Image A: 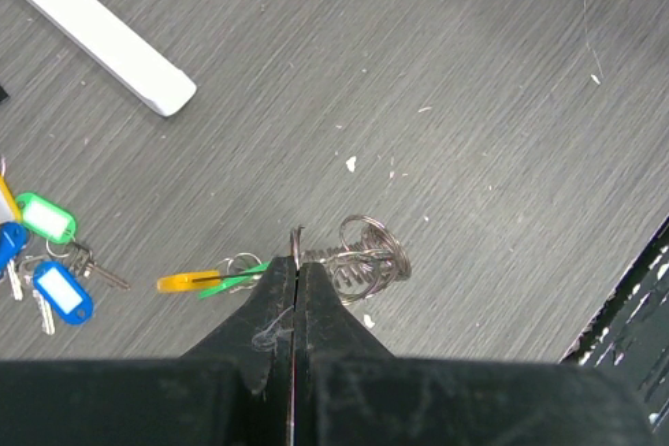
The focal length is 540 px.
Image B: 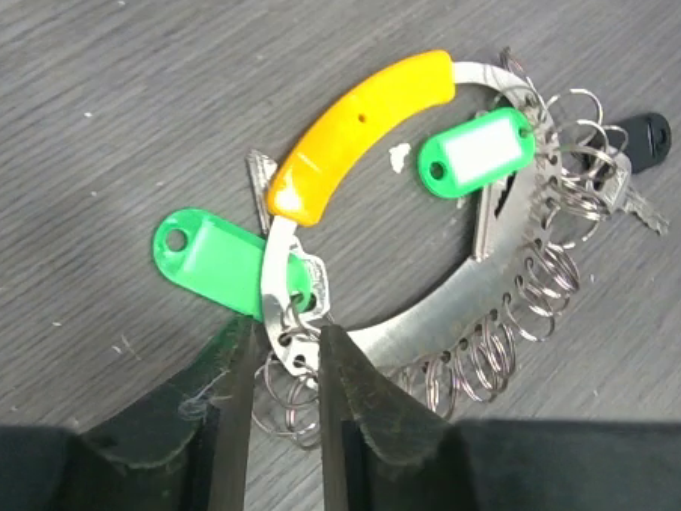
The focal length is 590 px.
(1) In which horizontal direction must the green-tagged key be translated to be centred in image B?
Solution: Left
